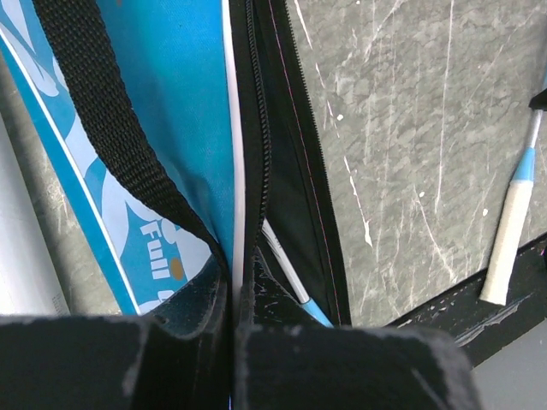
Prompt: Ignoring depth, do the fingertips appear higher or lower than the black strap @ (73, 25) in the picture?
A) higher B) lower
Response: B

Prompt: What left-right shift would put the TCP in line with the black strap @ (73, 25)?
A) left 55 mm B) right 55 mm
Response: A

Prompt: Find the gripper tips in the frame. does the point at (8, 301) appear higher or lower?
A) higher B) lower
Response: B

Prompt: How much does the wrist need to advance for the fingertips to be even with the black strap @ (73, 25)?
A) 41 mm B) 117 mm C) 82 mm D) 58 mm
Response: A

